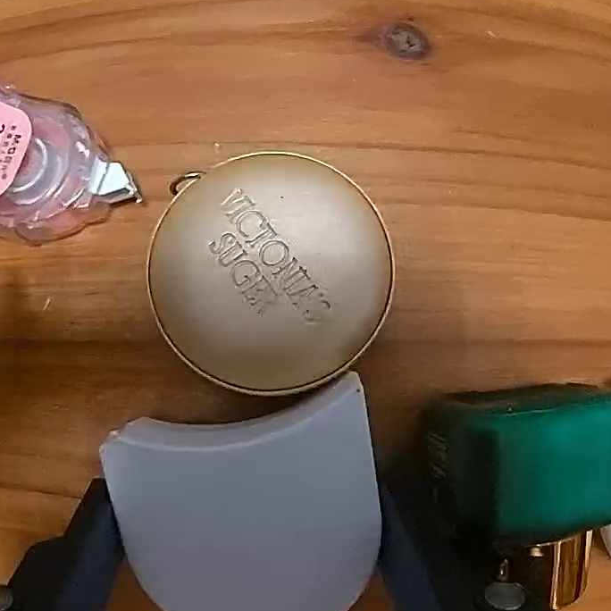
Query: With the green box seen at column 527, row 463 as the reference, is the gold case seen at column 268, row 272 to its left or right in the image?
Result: left
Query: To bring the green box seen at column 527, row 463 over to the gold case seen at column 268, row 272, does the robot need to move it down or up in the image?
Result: up
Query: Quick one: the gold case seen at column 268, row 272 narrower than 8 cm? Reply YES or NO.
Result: YES
